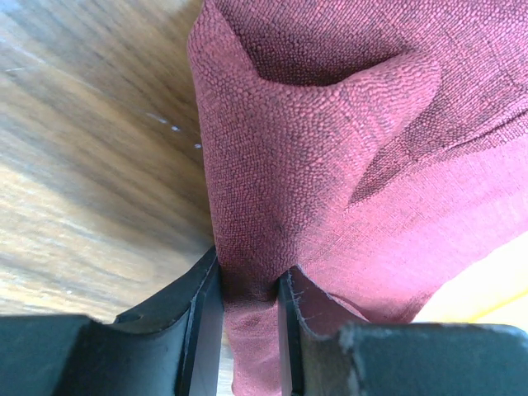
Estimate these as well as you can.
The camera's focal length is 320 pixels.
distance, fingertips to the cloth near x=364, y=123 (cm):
7.9
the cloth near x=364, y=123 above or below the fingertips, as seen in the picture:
above
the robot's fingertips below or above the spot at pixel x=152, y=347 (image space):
above
